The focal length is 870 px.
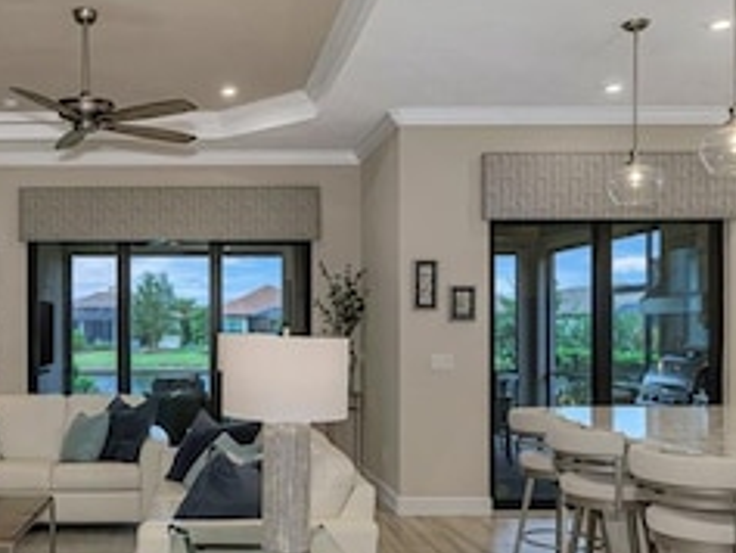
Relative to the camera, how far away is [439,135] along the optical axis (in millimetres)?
6780

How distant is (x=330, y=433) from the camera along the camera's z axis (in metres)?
7.96

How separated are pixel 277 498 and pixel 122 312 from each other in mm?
5186

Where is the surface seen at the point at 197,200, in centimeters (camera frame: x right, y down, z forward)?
(-156, -68, 771)

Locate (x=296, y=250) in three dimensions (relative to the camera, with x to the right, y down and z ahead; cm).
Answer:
(-71, -23, 808)

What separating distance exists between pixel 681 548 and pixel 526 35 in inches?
111

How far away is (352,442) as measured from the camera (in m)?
7.93

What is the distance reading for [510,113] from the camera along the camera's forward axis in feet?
22.4

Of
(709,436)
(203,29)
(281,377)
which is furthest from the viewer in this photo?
(203,29)

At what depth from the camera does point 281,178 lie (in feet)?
26.1

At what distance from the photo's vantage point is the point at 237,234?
7784 mm

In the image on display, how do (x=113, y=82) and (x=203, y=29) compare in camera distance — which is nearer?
(x=203, y=29)

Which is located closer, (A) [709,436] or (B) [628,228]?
(A) [709,436]

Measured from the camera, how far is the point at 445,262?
22.1ft

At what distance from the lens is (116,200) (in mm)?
7557

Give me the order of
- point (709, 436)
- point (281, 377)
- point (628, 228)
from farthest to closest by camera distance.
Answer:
point (628, 228)
point (709, 436)
point (281, 377)

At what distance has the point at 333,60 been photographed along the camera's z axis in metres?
5.65

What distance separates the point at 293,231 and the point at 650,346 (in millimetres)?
2994

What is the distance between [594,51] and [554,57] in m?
0.22

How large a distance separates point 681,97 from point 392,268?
2.27m

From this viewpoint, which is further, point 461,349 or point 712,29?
point 461,349

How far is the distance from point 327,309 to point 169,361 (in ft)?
5.06

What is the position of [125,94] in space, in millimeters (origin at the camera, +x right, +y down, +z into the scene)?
(-1860, -1378, 6463)
